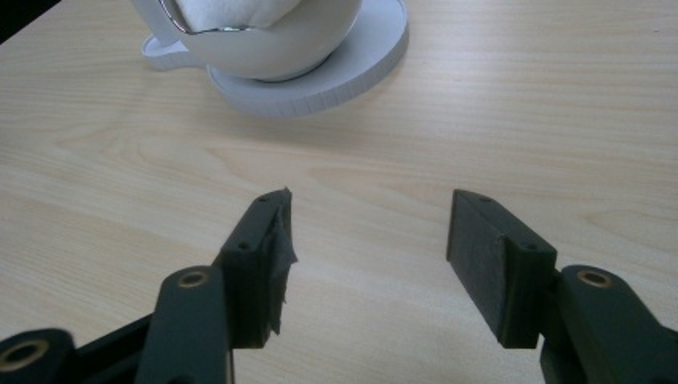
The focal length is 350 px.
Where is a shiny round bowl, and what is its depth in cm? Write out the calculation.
Position in the image: (272, 53)
Opposite edges: (181, 40), (341, 40)
Size in the image = 341 - 181 = 160 px
True size ~ 10.0 cm
Depth = focal length * true size / size in the image = 350 * 10.0 / 160 = 21.9 cm
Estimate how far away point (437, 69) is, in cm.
24.0
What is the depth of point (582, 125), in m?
0.188
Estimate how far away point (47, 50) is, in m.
0.414
